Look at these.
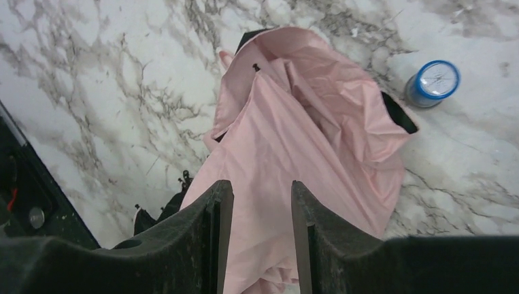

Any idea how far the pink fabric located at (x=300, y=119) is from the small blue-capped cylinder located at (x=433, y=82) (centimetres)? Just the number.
9.8
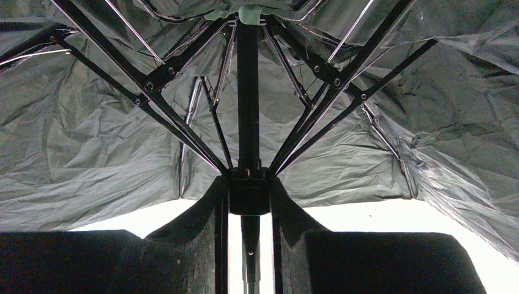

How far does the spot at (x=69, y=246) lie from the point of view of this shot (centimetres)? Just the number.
3.2
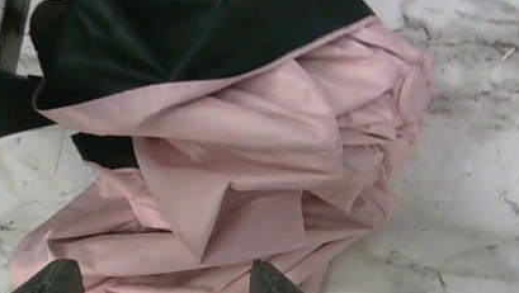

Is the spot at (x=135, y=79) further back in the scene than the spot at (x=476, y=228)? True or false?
False.
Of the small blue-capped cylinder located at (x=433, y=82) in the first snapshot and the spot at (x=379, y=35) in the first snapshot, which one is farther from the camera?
spot at (x=379, y=35) in the first snapshot
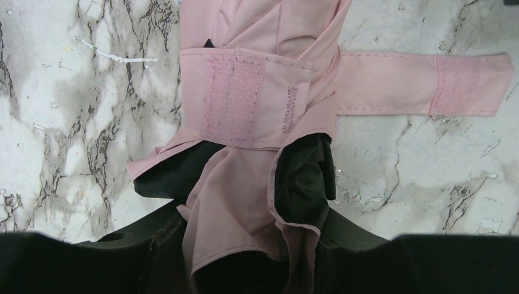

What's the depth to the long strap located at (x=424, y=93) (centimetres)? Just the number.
13.5
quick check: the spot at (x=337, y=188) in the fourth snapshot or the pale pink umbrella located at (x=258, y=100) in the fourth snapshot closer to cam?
pale pink umbrella located at (x=258, y=100) in the fourth snapshot
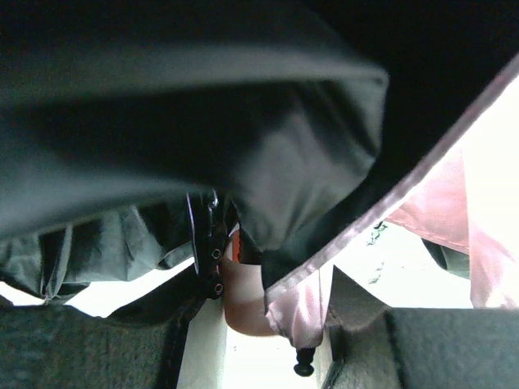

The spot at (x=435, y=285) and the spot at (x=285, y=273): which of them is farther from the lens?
spot at (x=435, y=285)
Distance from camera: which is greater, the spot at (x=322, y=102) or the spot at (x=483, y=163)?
spot at (x=483, y=163)
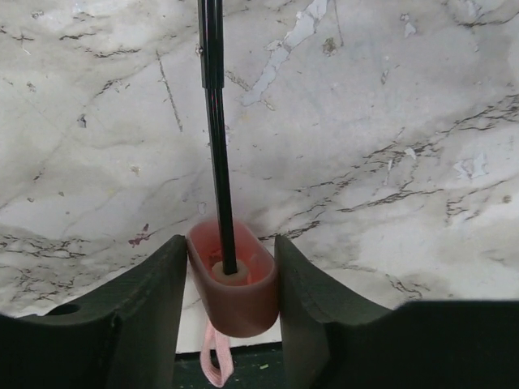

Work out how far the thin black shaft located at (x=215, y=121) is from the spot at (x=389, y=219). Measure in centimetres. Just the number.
9.7
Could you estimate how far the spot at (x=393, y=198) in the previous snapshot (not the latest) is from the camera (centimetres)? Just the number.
6.7
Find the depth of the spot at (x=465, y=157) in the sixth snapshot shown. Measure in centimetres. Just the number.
15.7
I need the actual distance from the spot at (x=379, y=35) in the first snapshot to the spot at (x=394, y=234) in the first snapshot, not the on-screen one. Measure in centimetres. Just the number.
18.5
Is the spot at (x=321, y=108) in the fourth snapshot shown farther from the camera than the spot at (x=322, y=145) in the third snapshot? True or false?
False.
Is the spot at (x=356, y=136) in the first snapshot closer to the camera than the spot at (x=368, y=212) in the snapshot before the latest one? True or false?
False.
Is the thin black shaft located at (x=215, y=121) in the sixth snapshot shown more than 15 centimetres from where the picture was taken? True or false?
False.
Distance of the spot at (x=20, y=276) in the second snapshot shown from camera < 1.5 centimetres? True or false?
False.
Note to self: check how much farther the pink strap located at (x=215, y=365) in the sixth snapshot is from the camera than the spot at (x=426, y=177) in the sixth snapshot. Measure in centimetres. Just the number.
3.8
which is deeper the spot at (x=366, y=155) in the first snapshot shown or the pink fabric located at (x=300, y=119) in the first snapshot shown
spot at (x=366, y=155) in the first snapshot shown
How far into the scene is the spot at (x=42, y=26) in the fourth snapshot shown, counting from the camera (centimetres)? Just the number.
14.2
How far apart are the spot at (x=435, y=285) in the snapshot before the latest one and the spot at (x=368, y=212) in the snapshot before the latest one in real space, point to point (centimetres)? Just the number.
12.4
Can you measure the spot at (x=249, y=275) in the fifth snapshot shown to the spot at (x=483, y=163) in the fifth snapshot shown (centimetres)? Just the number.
13.0
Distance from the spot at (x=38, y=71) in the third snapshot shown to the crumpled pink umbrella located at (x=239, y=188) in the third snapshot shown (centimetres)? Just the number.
22.7
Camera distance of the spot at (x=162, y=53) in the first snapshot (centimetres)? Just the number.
35.3
